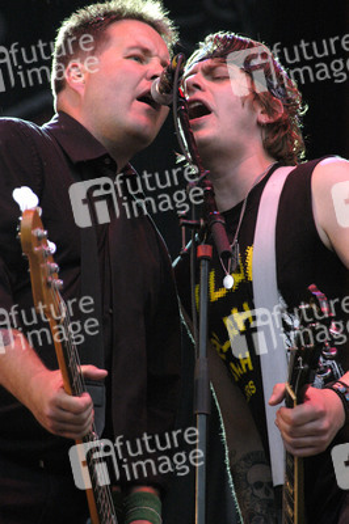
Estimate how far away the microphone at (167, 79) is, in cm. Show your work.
Opposite edges: (180, 53), (158, 104)
True span across the view: about 10.0 cm
Span in the image = sqrt((180 - 158)^2 + (104 - 53)^2) = 56 px
Focal length: about 3270 px
Distance from the camera = focal length * true span / span in the image = 3270 * 10.0 / 56 = 583.9 cm
